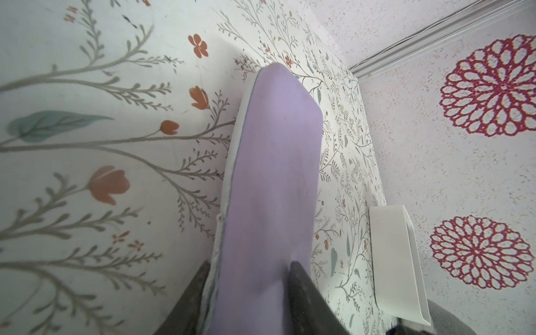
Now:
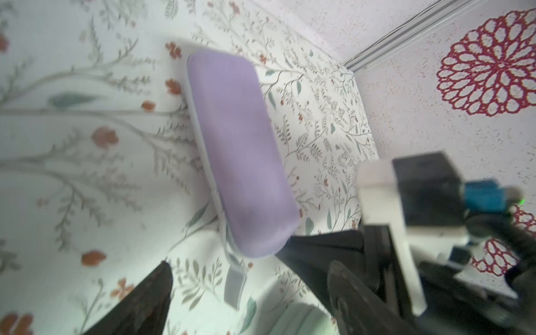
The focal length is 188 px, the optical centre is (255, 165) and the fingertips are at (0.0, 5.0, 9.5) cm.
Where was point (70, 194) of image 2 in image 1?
[51, 297]
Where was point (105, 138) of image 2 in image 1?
[108, 186]
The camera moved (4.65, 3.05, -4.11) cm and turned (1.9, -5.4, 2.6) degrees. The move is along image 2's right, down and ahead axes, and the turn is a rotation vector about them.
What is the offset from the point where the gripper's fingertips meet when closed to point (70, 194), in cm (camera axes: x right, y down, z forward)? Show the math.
Same point in image 1: (51, 297)
Lens distortion: small
With the camera's turn undone = (51, 297) rotated by (-1.9, 5.4, -2.6) degrees = (88, 302)
Parallax in y = 302 - 194 = 108 px
Pixels from centre = 302 - 165 = 137 px
Depth = (focal length * move down - pixels from centre * move ahead) / parallax = (188 * 3.05 - 137 * (-4.11)) / 108 = (573.4 - (-563.07)) / 108 = 1136.47 / 108 = 10.5 cm
Right of the camera = (x - centre x) * depth / focal length = (70 - 255) * 10.5 / 188 = -10.3 cm
Down from the camera = (y - centre y) * depth / focal length = (194 - 165) * 10.5 / 188 = 1.6 cm
Offset = (right, down, depth) - fingertips = (-10.3, 1.6, 10.5) - (0.0, 5.0, 9.5) = (-10.3, -3.4, 1.0) cm
Would closing now pinch that exact spot? no
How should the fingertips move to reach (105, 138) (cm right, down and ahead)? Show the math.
Same point in image 1: (108, 186)
Lens distortion: small
With the camera's turn undone = (108, 186) rotated by (-1.9, 5.4, -2.6) degrees = (135, 197)
Parallax in y = 197 - 138 = 59 px
Pixels from centre = 197 - 165 = 32 px
Depth = (focal length * move down - pixels from centre * move ahead) / parallax = (188 * 3.05 - 32 * (-4.11)) / 59 = (573.4 - (-131.52)) / 59 = 704.92 / 59 = 11.9 cm
Right of the camera = (x - centre x) * depth / focal length = (105 - 255) * 11.9 / 188 = -9.5 cm
Down from the camera = (y - centre y) * depth / focal length = (138 - 165) * 11.9 / 188 = -1.7 cm
Offset = (right, down, depth) - fingertips = (-9.5, -1.7, 11.9) - (0.0, 5.0, 9.5) = (-9.5, -6.7, 2.4) cm
Would closing now pinch that exact spot? no
